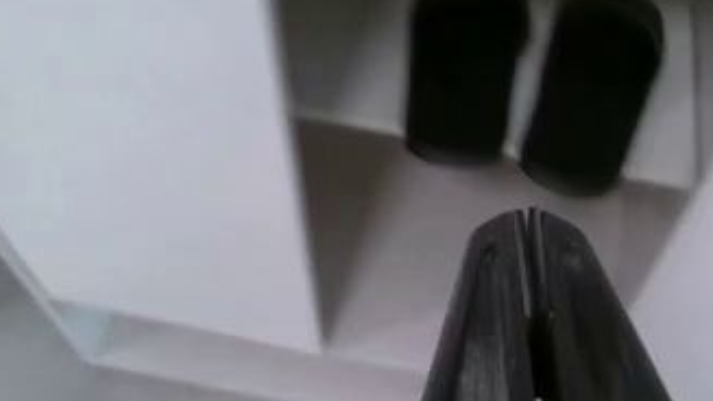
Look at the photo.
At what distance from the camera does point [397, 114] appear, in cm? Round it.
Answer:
54 cm
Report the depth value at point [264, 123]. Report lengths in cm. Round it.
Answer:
47 cm
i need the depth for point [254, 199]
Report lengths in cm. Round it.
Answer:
54 cm
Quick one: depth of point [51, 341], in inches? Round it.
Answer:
34 in
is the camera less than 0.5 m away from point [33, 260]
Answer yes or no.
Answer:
no
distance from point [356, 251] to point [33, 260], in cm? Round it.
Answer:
29 cm
